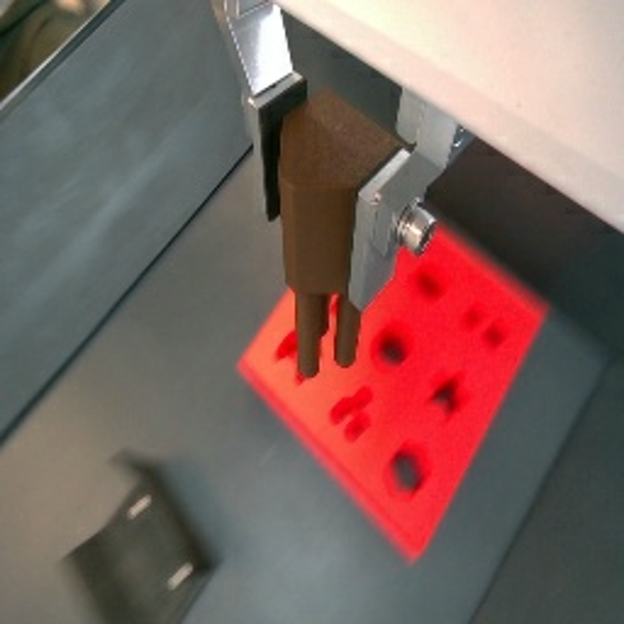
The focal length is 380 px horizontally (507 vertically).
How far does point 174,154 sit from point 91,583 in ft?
1.316

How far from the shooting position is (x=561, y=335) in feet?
1.415

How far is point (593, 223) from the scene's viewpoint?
36.5 centimetres

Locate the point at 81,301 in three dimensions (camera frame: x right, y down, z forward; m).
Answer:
(-0.294, -0.011, 0.498)

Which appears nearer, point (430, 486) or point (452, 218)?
point (430, 486)

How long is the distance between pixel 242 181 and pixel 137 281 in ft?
0.598

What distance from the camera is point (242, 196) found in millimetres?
547

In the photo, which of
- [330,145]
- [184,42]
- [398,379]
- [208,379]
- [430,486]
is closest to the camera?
[330,145]

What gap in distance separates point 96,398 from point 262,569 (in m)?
0.266

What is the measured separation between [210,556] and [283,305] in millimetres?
219

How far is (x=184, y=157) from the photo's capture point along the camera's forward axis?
532 mm

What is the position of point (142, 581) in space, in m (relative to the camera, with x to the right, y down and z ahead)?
(-0.175, 0.218, 0.407)

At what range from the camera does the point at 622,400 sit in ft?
1.253

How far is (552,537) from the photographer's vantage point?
0.354 metres

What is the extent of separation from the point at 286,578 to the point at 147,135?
0.449 metres

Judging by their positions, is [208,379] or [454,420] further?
[208,379]

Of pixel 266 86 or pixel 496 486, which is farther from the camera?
pixel 496 486

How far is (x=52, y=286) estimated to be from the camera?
0.483 meters

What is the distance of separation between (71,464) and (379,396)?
0.377 m

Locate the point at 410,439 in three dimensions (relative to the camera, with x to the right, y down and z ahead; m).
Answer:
(0.104, 0.095, 0.373)

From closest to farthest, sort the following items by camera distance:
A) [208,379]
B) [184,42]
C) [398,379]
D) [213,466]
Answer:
[398,379], [213,466], [208,379], [184,42]

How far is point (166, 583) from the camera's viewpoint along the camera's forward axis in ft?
1.321

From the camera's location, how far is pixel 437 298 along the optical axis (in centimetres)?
41.6
